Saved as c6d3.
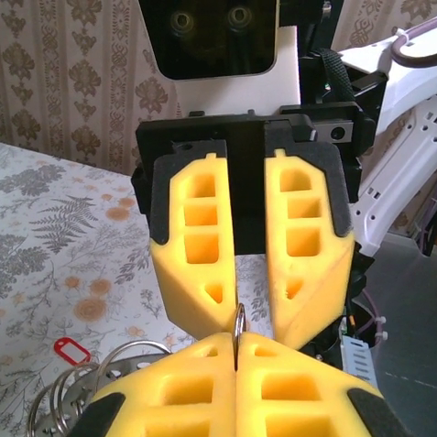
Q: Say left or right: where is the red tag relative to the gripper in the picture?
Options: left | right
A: left
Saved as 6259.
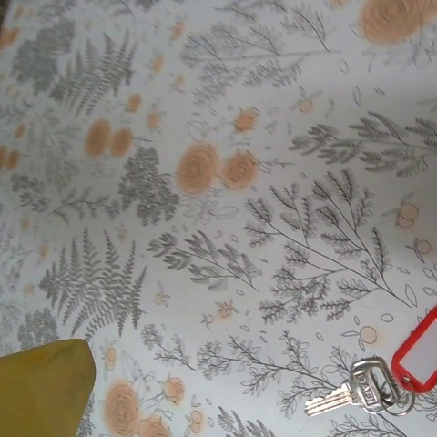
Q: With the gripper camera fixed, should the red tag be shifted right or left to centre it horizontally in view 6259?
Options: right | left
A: left
